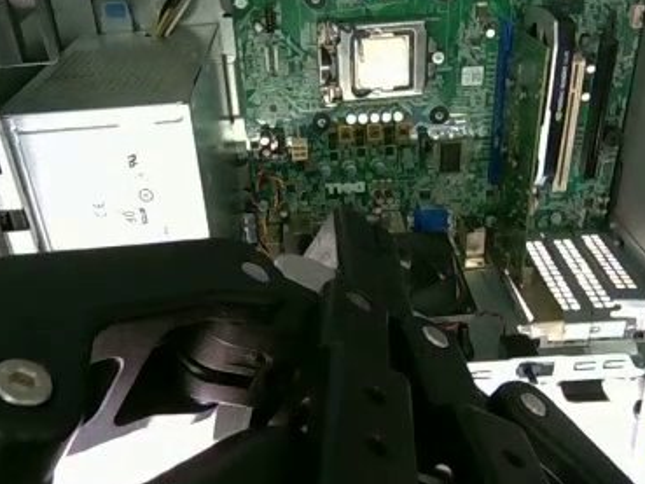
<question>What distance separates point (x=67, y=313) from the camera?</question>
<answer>Approximately 8.5 cm.</answer>
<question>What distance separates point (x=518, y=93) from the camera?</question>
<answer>Approximately 40.7 cm.</answer>
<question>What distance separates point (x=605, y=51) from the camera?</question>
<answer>Approximately 43.2 cm.</answer>
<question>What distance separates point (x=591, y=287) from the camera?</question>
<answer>Approximately 43.2 cm.</answer>
